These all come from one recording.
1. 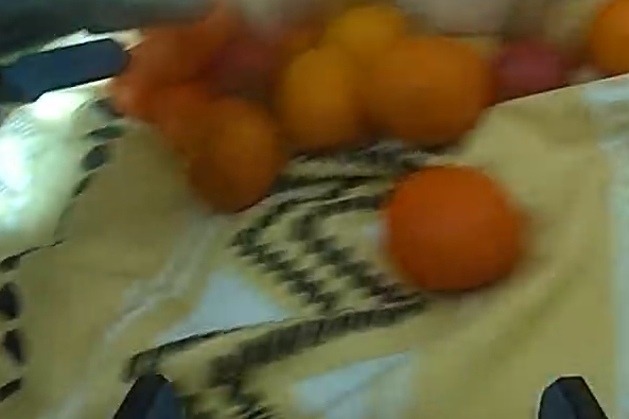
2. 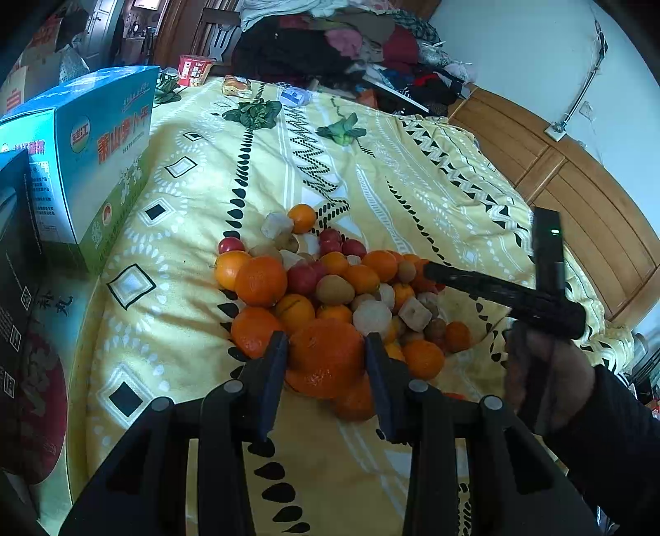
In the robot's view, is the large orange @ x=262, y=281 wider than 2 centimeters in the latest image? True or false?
true
